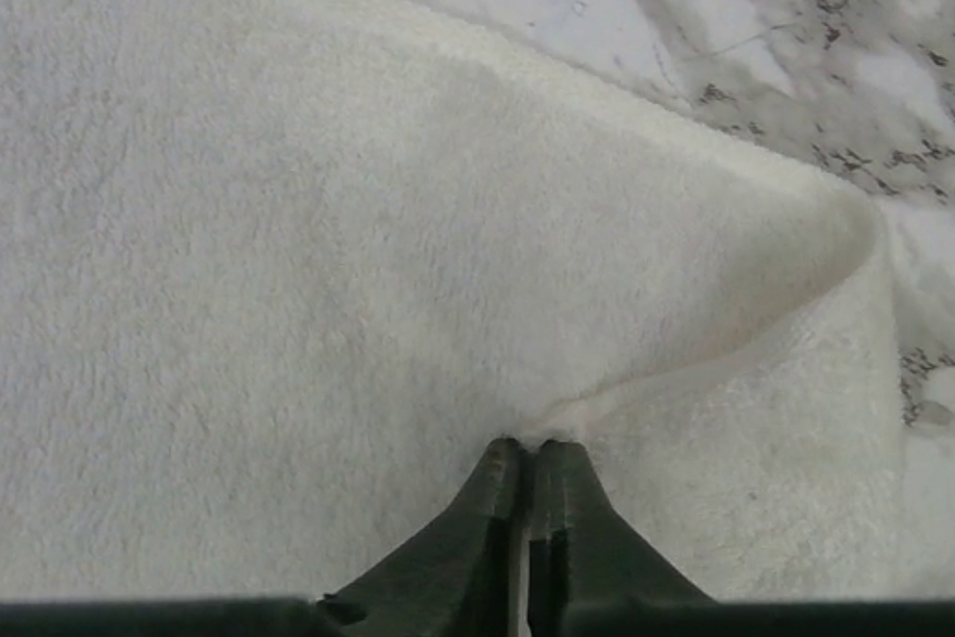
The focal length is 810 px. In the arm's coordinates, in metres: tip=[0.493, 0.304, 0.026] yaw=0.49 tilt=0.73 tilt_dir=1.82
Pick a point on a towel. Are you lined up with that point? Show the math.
Towel: pixel (236, 240)
Spot straight below the gripper: (534, 450)
Gap right in the image ≈ -0.050 m
Gap up in the image ≈ 0.039 m
Image right, in the arm's axes = (cos(yaw), sin(yaw)) = (cos(0.49), sin(0.49)) = (0.882, 0.471)
Image up, in the arm's axes = (-sin(yaw), cos(yaw)) = (-0.471, 0.882)
Move = gap right × image right + gap up × image up = -0.050 × (0.882, 0.471) + 0.039 × (-0.471, 0.882) = (-0.062, 0.011) m
New position = tip + move = (0.493, 0.304) + (-0.062, 0.011) = (0.431, 0.315) m
Length of the move = √((-0.062)² + 0.011²) = 0.063 m
Lined up (within 0.02 m)? 0.063 ≥ 0.02, so no
